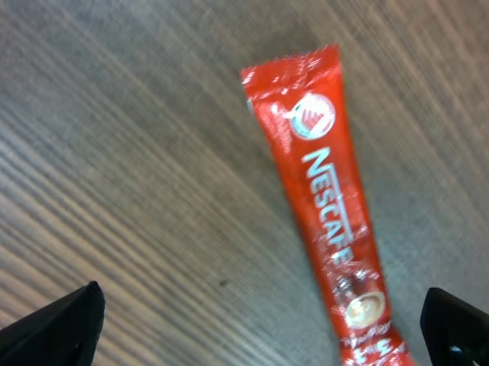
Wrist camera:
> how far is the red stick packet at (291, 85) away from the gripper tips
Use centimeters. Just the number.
6.9
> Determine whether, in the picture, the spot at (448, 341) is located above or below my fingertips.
below
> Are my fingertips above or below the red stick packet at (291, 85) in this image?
below
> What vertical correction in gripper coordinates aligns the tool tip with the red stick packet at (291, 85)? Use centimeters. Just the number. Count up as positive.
5.5
